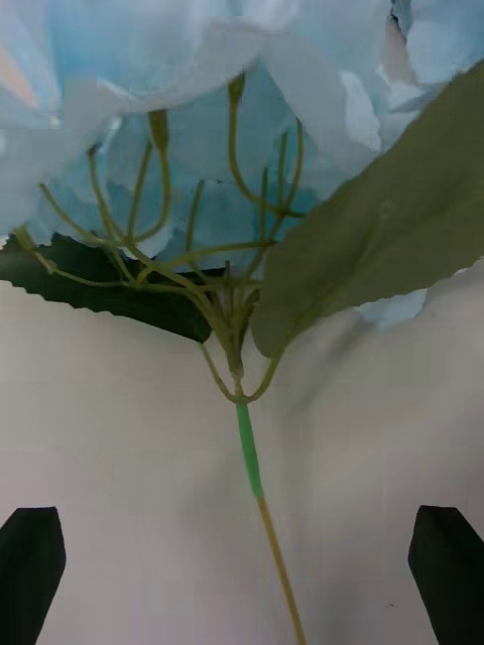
Query: Range to point x=55, y=375? Answer in cm.
Result: 16.7 centimeters
Query: Where along the depth axis is point x=188, y=587, counting from the camera? Answer in cm.
Result: 15.2 centimeters
Query: what is distance of point x=89, y=376 to the camera
Answer in cm.
Result: 16.6 centimeters
Query: Range to point x=328, y=548? Answer in cm.
Result: 15.1 centimeters
Query: How far off is point x=328, y=548 from point x=90, y=343? Answer in cm.
Result: 12.6 centimeters
Query: I want to know how far point x=365, y=461 is from the camera. Answer in cm.
Result: 15.4 centimeters
Query: Camera-to-point x=90, y=343 range? Answer in cm.
Result: 16.8 centimeters
